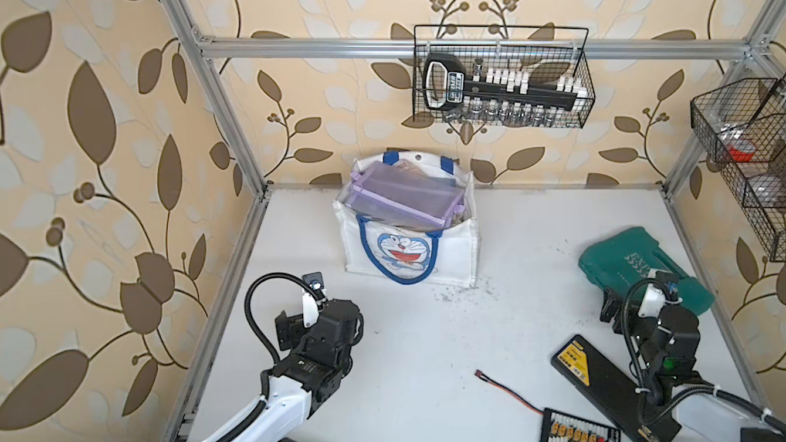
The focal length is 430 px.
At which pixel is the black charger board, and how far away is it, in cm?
(571, 435), 79.8 cm
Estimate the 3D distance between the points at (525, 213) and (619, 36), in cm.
48.9
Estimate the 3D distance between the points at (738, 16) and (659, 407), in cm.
80.4
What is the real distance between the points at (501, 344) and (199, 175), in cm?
79.4
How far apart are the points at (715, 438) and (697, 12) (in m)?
0.816
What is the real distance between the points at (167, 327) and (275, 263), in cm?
27.7
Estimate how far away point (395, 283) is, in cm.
96.3
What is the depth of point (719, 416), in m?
0.543
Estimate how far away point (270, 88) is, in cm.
102.9
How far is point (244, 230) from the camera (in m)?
1.202
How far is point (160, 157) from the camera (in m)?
0.851
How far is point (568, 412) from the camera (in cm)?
82.9
